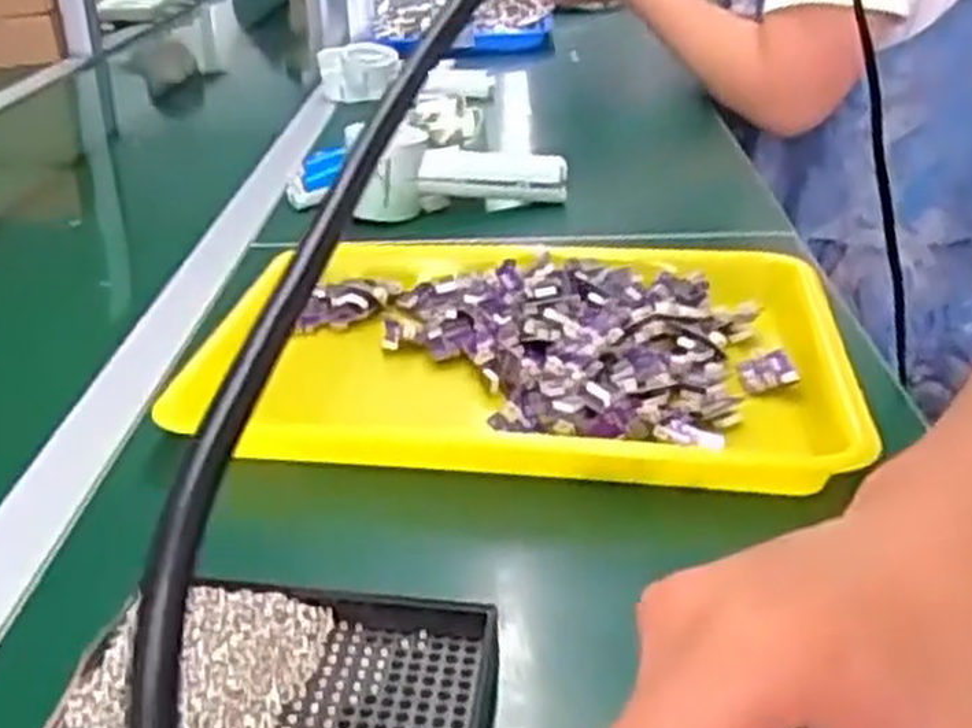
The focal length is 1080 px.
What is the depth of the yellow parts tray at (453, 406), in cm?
60.9
